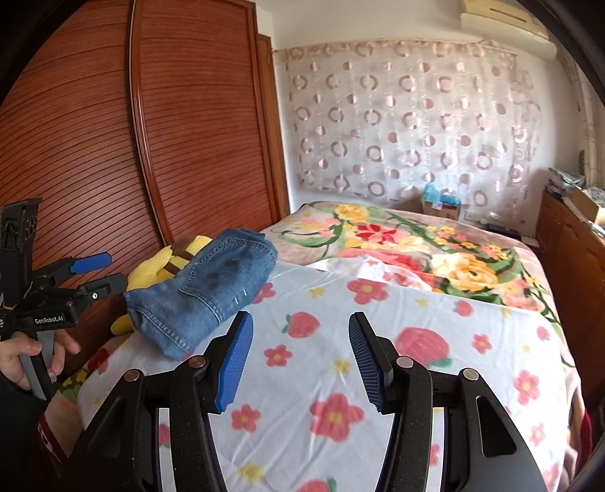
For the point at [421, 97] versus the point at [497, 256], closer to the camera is the point at [497, 256].
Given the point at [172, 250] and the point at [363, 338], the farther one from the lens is the point at [172, 250].
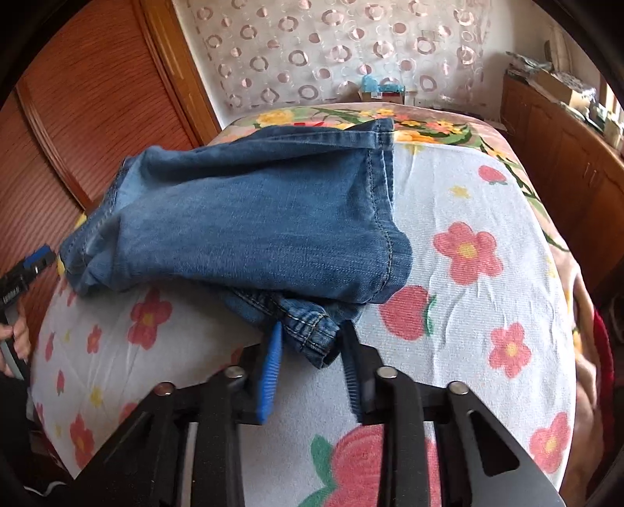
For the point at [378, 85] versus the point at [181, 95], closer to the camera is the point at [181, 95].
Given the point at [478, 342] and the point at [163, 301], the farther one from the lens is the point at [163, 301].
